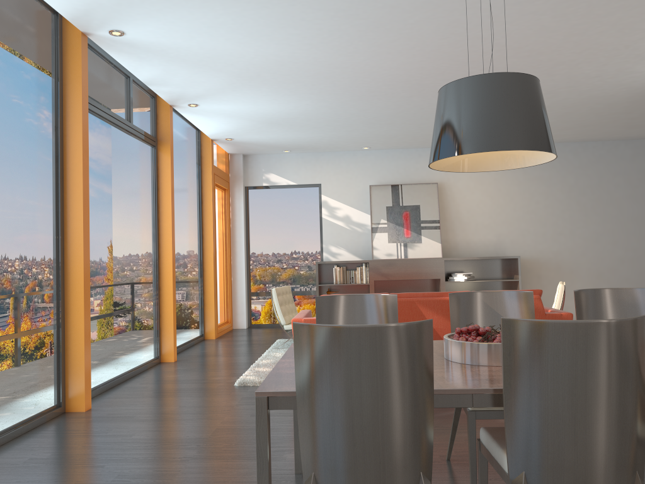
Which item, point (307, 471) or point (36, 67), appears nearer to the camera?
point (307, 471)

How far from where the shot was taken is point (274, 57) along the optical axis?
5400 millimetres

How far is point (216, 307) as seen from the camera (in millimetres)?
8891

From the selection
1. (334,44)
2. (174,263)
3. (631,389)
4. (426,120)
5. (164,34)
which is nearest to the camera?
(631,389)

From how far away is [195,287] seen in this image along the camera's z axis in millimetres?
8416

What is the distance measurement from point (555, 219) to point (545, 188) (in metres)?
0.58

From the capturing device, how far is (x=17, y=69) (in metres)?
4.09

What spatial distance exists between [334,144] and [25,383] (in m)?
6.47

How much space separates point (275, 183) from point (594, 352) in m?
8.75

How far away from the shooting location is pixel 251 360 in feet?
22.1

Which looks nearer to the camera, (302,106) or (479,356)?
(479,356)

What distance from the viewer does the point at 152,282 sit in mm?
6663

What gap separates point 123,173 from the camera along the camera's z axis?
5908mm

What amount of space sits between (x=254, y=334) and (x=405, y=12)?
6.05 m

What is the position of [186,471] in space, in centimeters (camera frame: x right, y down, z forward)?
(-77, 133, 317)

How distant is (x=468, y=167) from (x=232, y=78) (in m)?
3.80

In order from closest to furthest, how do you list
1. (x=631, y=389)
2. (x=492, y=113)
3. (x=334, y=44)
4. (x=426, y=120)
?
(x=631, y=389), (x=492, y=113), (x=334, y=44), (x=426, y=120)

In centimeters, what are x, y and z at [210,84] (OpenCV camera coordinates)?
(-124, -168, 616)

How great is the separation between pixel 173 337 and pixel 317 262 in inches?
128

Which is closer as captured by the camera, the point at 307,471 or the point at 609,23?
the point at 307,471

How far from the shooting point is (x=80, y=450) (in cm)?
359

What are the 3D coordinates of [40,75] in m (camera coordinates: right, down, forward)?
(-2.22, -1.27, 4.39)

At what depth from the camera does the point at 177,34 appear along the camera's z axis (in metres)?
4.79
